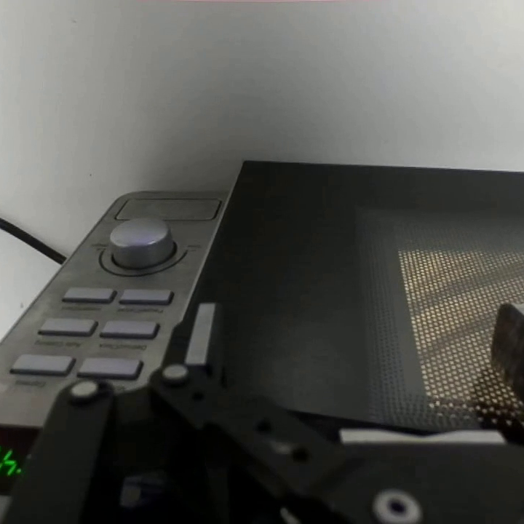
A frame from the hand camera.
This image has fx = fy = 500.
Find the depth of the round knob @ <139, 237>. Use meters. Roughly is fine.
0.25
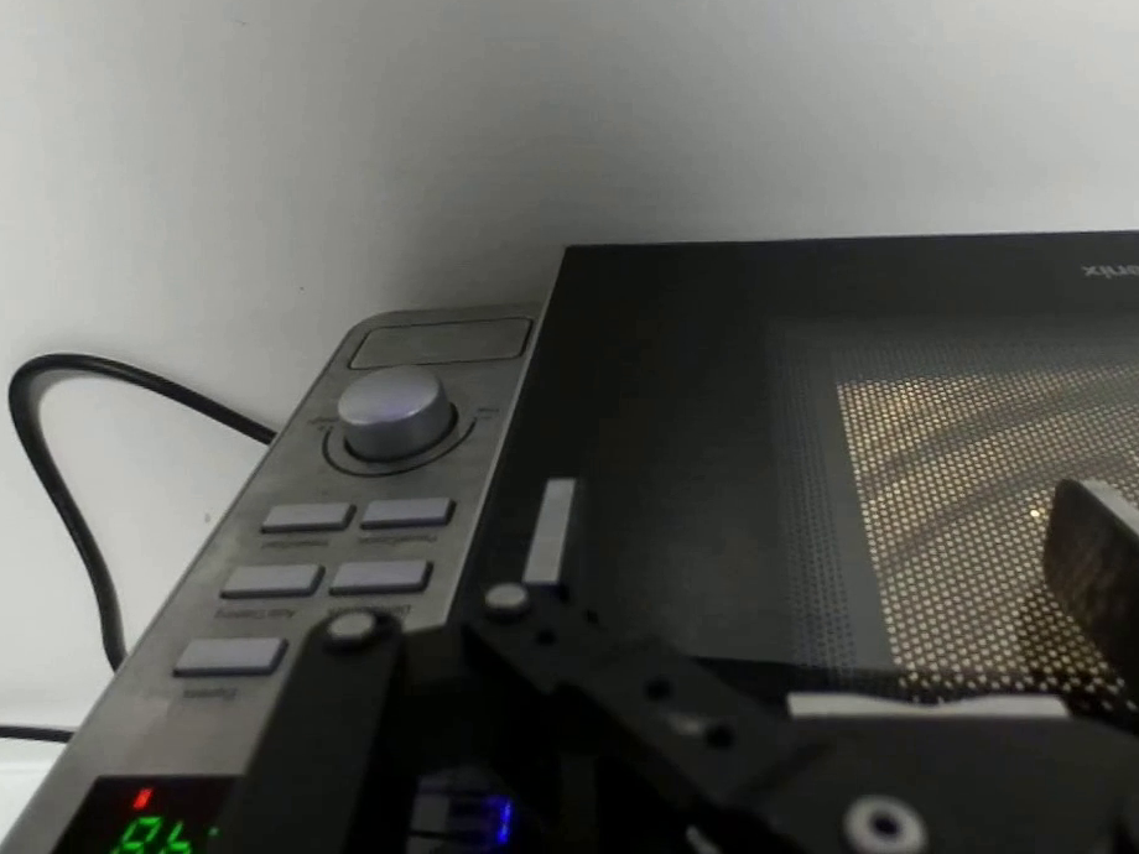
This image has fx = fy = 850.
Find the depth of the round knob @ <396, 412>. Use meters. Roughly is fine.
0.24
